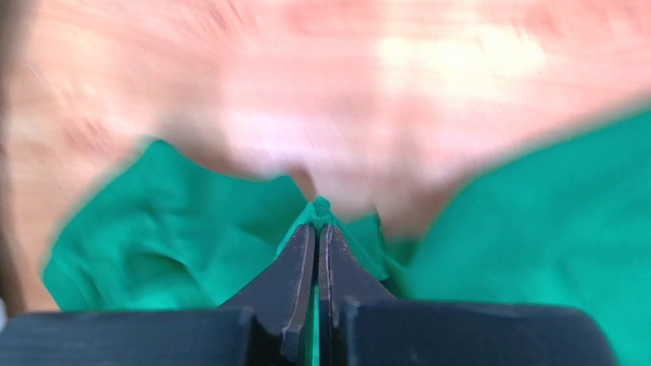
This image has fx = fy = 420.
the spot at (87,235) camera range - 27.7 cm
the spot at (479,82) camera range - 23.5 cm
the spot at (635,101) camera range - 22.3 cm
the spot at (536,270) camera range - 23.6 cm
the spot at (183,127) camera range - 27.0 cm
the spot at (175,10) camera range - 26.2 cm
